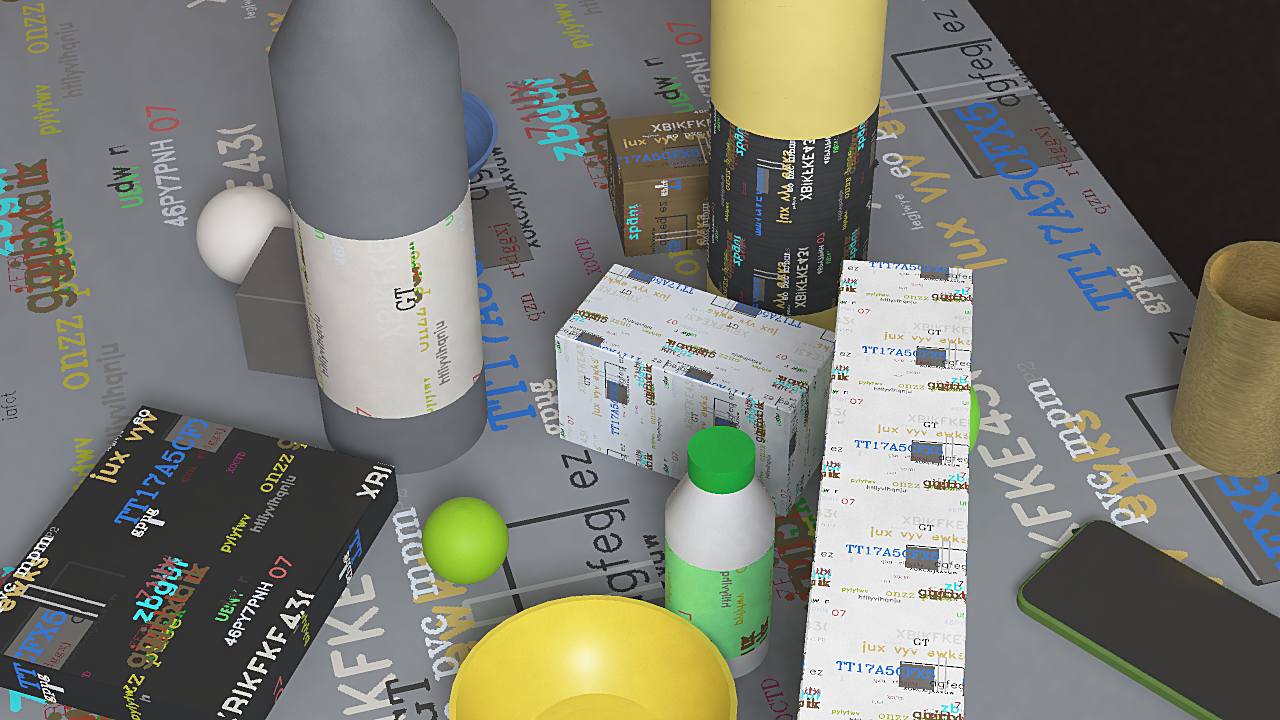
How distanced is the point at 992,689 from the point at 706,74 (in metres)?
0.53

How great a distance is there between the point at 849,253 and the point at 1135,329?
0.18m

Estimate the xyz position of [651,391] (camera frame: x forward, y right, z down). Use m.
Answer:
(1.036, 0.006, 0.016)

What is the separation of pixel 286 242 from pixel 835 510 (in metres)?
0.46

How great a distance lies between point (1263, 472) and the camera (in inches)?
41.89

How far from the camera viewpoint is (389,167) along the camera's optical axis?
94.5 cm

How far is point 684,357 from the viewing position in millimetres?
1029

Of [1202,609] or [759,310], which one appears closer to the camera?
[1202,609]

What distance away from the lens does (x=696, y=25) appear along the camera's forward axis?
1.40 meters

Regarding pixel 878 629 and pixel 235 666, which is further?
pixel 235 666

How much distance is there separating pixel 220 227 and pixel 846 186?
356 millimetres

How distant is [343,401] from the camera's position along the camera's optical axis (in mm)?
1050

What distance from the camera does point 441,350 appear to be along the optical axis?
3.376ft

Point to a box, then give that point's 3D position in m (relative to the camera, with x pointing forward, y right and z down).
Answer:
(659, 181), at (1.175, 0.011, -0.102)

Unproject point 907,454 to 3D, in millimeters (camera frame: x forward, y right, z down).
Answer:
(807, 105, 37)

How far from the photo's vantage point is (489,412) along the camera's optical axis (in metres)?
1.11

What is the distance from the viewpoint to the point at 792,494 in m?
1.04

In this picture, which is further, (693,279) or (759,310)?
(693,279)
